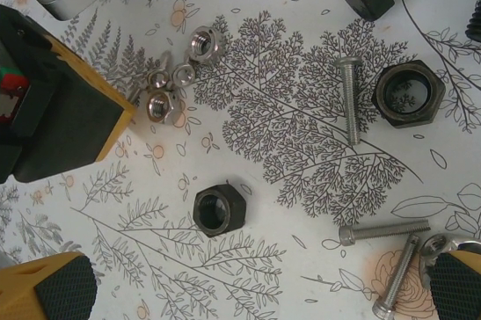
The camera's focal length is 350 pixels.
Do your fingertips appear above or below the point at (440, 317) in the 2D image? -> above
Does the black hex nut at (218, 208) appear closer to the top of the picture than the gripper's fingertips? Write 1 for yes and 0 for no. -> 1
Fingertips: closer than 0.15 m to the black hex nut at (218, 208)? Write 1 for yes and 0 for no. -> 1
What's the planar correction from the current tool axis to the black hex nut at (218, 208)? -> left by 0.023 m / down by 0.039 m
